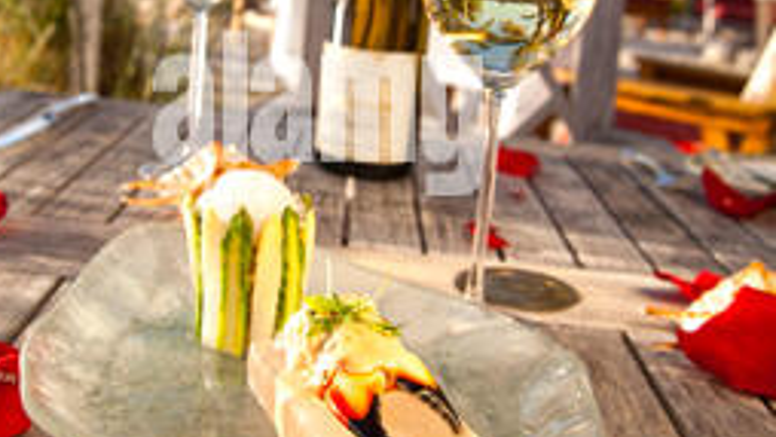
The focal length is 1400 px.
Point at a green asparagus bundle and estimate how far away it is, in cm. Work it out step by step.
Position in the image: (245, 270)
Edges: (224, 349), (285, 206)
Span in the image = √((285 − 224)² + (349 − 206)²) = 155 px
Real span ≈ 6.8 cm
Distance = focal length × real span / span in the image = 1400 × 6.8 / 155 = 61.4 cm
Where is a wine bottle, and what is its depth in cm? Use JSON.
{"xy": [377, 16], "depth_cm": 113.8}
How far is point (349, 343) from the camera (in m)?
0.521
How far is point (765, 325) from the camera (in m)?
0.645
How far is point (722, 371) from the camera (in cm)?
65.2
